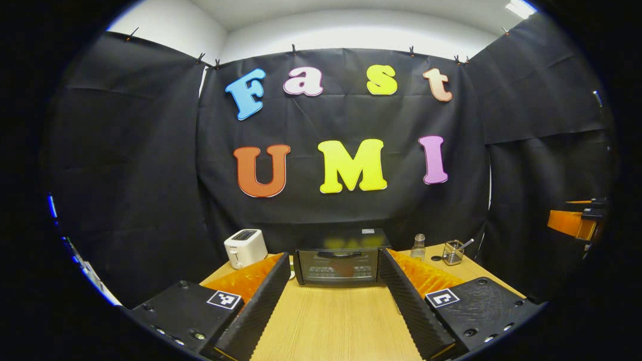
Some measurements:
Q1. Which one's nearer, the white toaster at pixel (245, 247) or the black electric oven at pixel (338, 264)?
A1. The black electric oven is the nearer one.

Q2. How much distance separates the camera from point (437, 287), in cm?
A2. Roughly 7.2 cm.

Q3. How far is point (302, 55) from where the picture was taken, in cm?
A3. Its depth is about 94.3 cm.

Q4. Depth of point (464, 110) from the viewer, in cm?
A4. Close to 84.1 cm.

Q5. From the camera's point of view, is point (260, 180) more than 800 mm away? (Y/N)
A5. Y.

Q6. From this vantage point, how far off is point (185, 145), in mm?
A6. Estimated at 803 mm.

